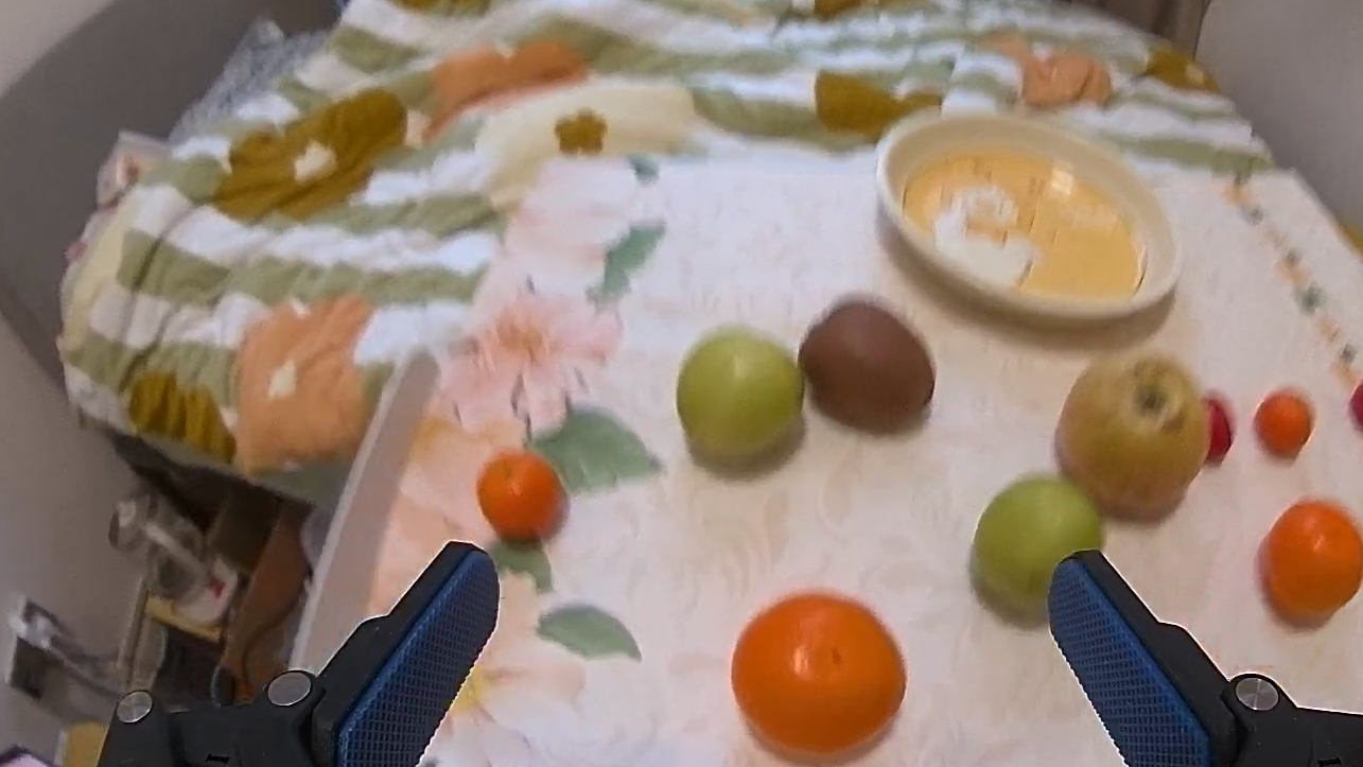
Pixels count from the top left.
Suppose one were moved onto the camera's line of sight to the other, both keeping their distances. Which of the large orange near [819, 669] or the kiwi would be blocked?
The kiwi.
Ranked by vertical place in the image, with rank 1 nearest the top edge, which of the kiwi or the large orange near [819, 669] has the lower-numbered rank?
The kiwi.
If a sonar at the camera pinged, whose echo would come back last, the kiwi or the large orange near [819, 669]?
The kiwi.
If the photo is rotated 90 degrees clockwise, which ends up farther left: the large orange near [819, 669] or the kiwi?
The large orange.
